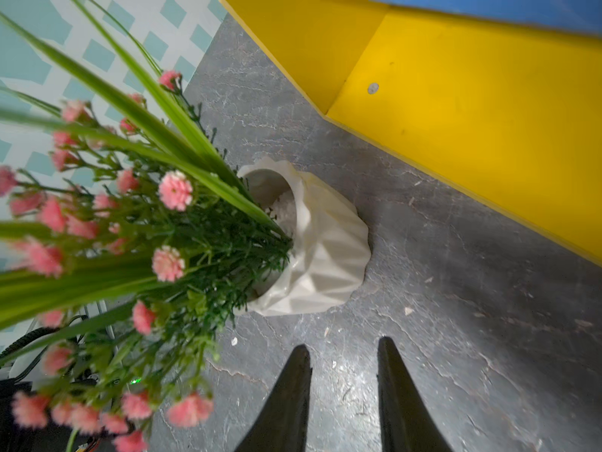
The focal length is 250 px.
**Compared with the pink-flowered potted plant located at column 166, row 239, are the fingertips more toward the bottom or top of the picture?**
bottom

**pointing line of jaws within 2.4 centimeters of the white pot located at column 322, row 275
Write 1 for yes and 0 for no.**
1

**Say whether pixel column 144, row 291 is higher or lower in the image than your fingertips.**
higher

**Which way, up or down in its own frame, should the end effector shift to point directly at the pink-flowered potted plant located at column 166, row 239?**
up

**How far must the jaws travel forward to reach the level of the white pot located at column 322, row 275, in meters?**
0.053 meters

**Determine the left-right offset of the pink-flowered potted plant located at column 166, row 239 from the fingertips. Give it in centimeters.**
5.5 centimeters to the left

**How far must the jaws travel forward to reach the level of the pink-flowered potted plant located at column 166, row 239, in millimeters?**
7 millimeters

